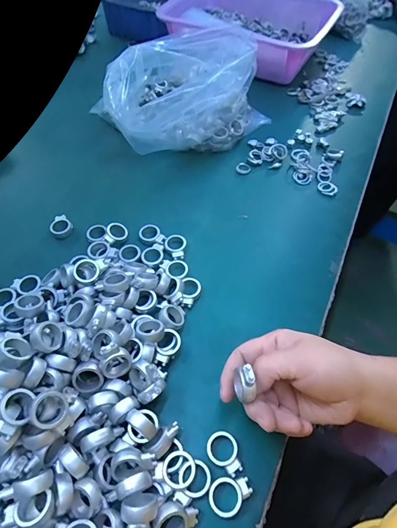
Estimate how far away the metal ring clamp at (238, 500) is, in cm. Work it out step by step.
Edges: (208, 492), (252, 492)
Real size: about 3.4 cm
Apparent size = 252 - 208 = 44 px
Focal length: about 330 px
Distance from the camera = focal length * real size / apparent size = 330 * 3.4 / 44 = 25.5 cm
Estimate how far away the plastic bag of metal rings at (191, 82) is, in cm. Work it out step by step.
Edges: (90, 112), (260, 112)
Real size: about 25.0 cm
Apparent size = 260 - 90 = 170 px
Distance from the camera = focal length * real size / apparent size = 330 * 25.0 / 170 = 48.5 cm
